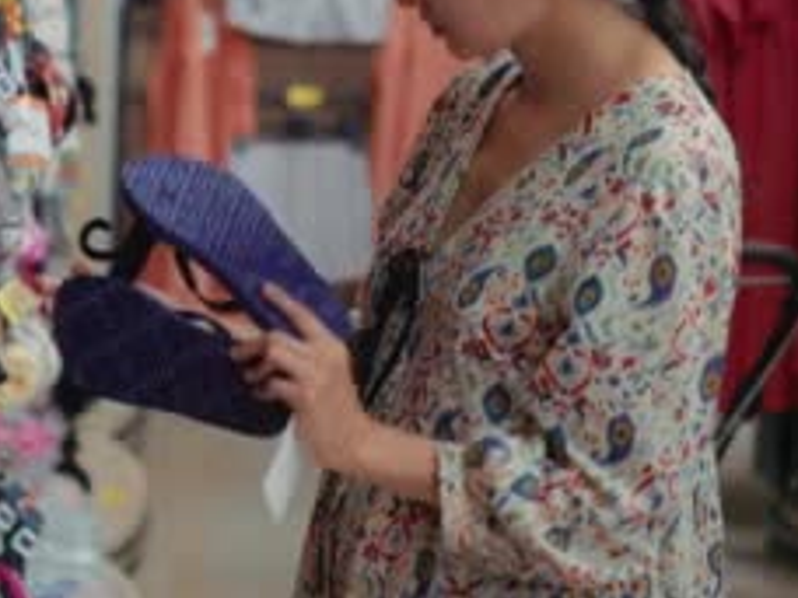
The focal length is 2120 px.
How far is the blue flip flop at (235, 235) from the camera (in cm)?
201.2
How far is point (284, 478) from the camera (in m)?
2.014
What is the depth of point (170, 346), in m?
1.985
